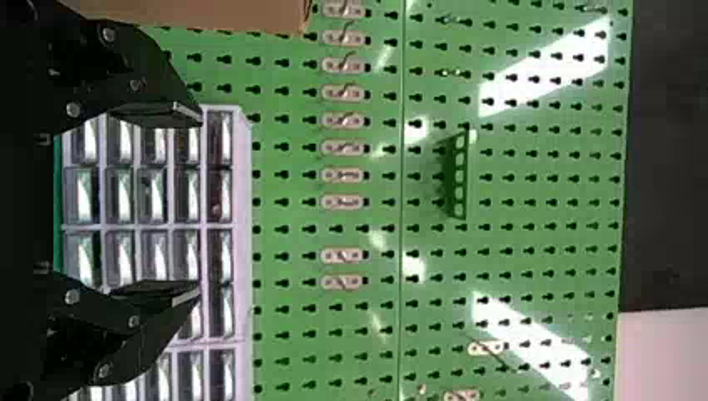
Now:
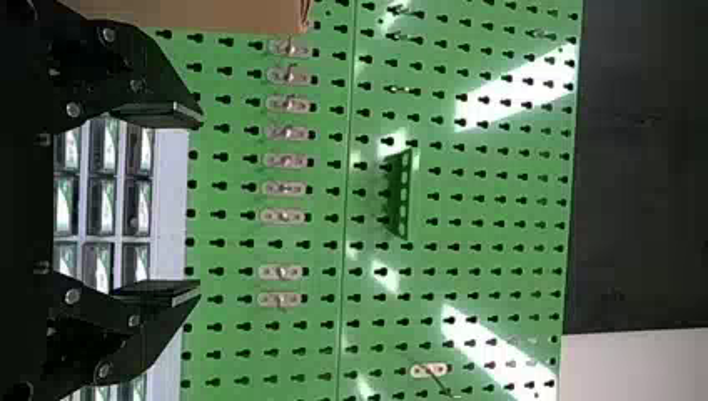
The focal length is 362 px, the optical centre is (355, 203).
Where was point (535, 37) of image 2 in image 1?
[585, 12]
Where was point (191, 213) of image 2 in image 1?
[256, 201]
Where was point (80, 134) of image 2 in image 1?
[167, 129]
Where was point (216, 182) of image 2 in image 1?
[278, 172]
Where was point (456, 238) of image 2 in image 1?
[509, 218]
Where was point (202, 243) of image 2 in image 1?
[268, 230]
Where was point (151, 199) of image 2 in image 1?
[231, 187]
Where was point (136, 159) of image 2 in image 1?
[217, 150]
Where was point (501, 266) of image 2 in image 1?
[555, 244]
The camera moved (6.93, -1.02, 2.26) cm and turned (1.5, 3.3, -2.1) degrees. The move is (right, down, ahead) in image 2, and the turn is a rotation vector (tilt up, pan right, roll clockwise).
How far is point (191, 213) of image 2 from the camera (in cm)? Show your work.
Match in image 1: (256, 201)
Lens distortion: small
Without the rotation = (256, 201) rotated by (-1.5, -3.3, 2.1) degrees = (233, 206)
Shift in x = 233 − 191 = 42 px
Pixels from centre = 233 − 355 = -122 px
Depth = (focal length × move right − pixels from centre × move ahead) / shift = (362 × 6.93 − (-122) × 2.26) / 42 = (2508.66 − (-275.72)) / 42 = 2784.38 / 42 = 66.3 cm
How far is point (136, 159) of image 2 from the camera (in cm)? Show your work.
Match in image 1: (217, 150)
Lens distortion: small
Without the rotation = (217, 150) rotated by (-1.5, -3.3, 2.1) degrees = (195, 153)
Shift in x = 195 − 136 = 59 px
Pixels from centre = 195 − 355 = -160 px
Depth = (focal length × move right − pixels from centre × move ahead) / shift = (362 × 6.93 − (-160) × 2.26) / 59 = (2508.66 − (-361.6)) / 59 = 2870.26 / 59 = 48.6 cm
